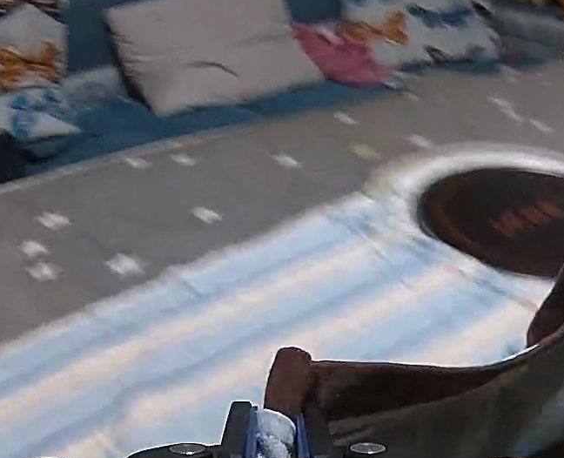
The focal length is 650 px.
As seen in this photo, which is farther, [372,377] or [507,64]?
[507,64]

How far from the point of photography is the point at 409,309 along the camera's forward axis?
0.42 meters

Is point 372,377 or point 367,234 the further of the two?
point 367,234

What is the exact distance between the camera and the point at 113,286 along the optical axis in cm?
46.5

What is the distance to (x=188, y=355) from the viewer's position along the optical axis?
1.269 ft

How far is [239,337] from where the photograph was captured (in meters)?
0.40

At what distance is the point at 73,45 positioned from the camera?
1.87 metres

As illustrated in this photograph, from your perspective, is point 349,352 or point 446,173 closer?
point 349,352

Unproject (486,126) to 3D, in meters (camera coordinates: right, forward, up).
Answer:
(0.244, 0.748, 0.124)

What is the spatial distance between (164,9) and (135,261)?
162.0 centimetres

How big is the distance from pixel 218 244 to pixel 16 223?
7.91 inches

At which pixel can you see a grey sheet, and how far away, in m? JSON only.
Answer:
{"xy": [70, 222], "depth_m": 0.563}

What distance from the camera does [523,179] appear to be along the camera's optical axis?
0.63 meters

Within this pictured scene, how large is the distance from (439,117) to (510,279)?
0.38m

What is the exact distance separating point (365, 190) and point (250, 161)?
137mm

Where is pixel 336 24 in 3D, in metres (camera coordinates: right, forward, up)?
(0.195, 2.257, 0.733)

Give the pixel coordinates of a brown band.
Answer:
(418, 379)

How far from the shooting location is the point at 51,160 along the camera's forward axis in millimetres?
1563

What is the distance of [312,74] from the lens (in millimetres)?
2059
